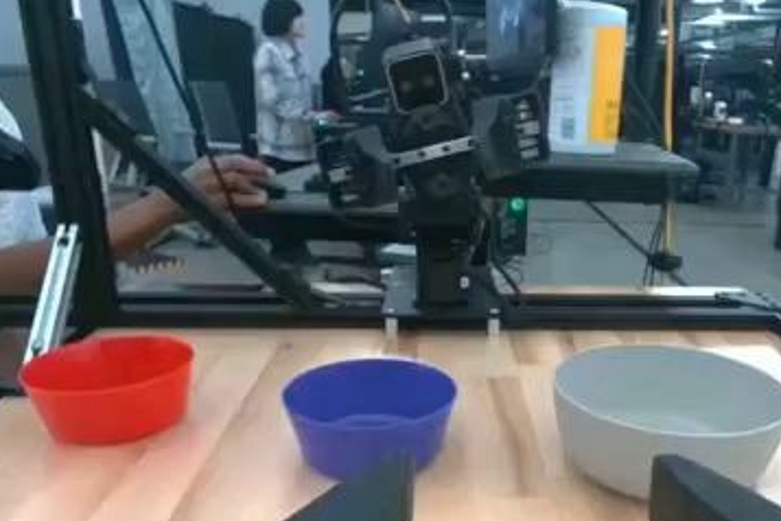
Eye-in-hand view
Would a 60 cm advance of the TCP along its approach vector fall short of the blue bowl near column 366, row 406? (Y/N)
N

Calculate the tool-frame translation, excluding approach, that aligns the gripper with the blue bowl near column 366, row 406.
left: 9.9 cm; down: 17.3 cm

